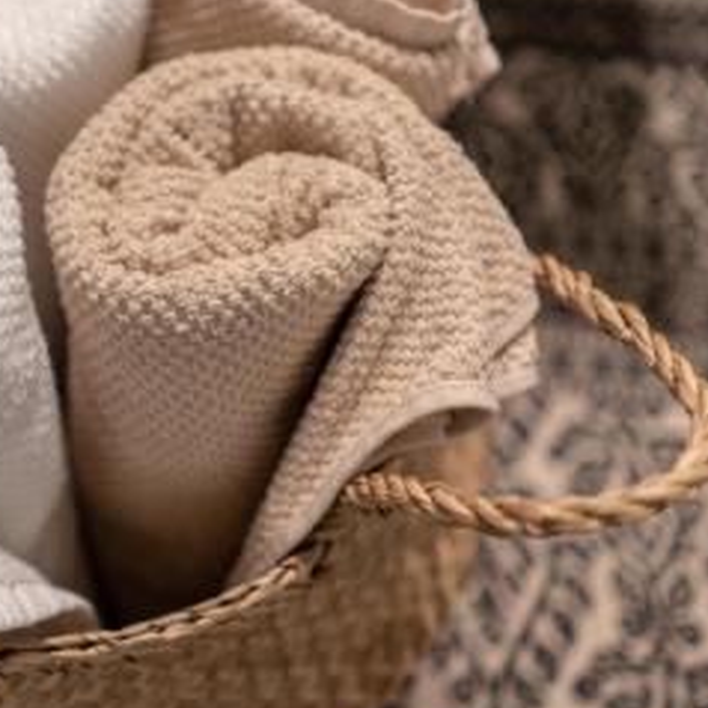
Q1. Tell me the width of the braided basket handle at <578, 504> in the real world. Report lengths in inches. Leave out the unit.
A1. 4.5

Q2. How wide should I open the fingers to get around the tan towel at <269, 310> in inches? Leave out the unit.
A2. 6.3

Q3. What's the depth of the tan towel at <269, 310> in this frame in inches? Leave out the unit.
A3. 26.4

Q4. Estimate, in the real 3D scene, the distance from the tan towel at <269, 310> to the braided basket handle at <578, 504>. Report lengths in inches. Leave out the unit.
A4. 4.4

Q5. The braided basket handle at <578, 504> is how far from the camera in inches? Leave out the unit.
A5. 25.7

